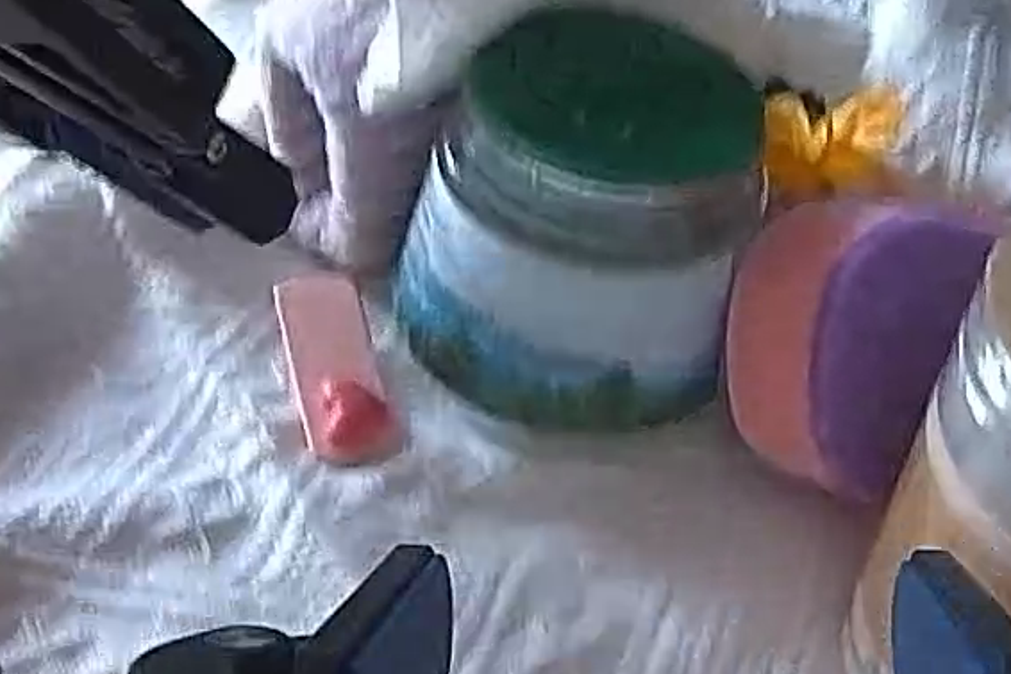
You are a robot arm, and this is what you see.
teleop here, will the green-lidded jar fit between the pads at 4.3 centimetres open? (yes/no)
No
